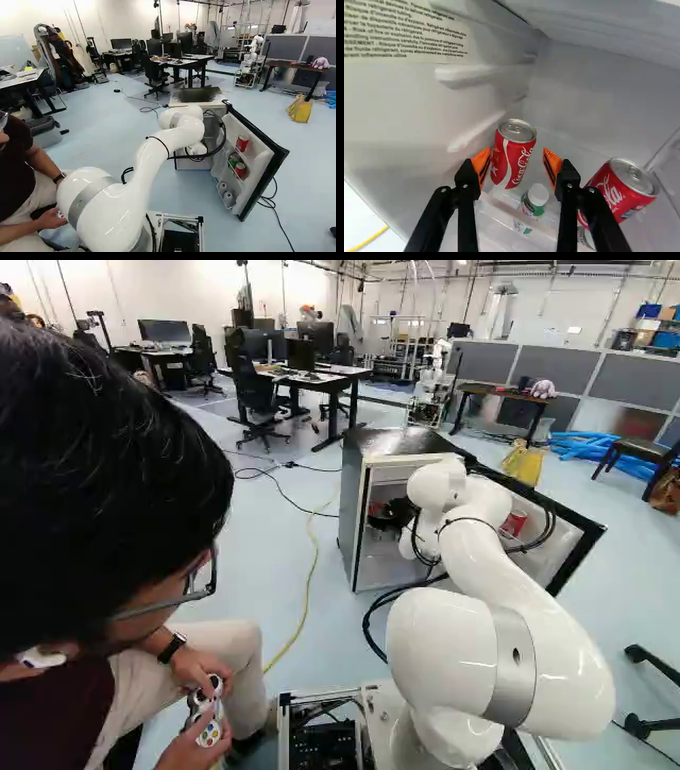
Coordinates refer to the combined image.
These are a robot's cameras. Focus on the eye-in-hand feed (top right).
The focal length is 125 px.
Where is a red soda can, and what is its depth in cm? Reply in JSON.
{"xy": [513, 152], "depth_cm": 15.5}
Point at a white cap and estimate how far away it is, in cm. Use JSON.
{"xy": [537, 194], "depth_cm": 24.1}
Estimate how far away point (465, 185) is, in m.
0.119
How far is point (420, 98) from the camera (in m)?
0.098
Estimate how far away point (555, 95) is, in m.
0.347
